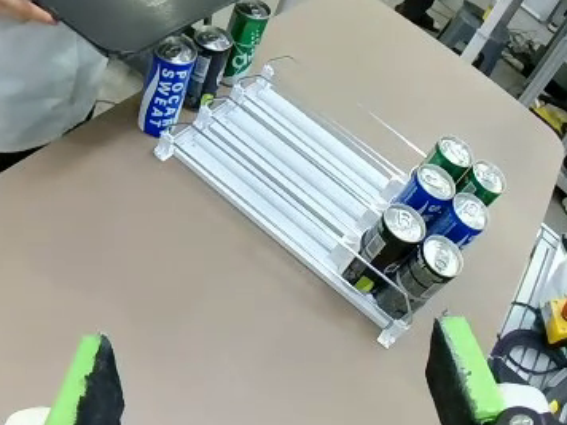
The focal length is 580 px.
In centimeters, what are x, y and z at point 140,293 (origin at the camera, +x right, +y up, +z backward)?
(-15.1, -8.8, -60.0)

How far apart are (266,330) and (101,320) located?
0.181m

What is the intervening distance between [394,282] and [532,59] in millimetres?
3168

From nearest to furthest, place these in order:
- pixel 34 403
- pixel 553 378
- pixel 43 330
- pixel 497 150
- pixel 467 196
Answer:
pixel 34 403, pixel 43 330, pixel 467 196, pixel 553 378, pixel 497 150

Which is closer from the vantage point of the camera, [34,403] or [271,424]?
[34,403]

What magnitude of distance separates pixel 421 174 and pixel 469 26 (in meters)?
2.473

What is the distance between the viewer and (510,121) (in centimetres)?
107.4

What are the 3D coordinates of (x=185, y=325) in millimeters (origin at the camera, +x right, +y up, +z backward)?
(-102, -121, -598)

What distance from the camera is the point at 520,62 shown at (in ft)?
10.522

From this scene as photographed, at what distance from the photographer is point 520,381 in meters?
0.889

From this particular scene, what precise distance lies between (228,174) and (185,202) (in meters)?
0.074

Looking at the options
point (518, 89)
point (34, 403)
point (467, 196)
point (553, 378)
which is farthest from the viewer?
point (518, 89)

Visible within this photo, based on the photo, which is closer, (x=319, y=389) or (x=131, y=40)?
(x=131, y=40)

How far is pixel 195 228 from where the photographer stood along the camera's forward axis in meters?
0.672

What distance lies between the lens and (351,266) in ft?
2.238

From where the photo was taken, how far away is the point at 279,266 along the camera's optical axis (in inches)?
26.96

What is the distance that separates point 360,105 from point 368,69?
0.113 m

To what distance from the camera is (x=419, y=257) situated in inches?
23.99

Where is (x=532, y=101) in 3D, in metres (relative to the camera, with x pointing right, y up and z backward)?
(1.122, 0.480, -2.388)

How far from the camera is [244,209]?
70.8cm

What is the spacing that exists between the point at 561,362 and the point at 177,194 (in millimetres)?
739

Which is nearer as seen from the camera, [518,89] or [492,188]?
[492,188]

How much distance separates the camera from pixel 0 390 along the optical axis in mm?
486
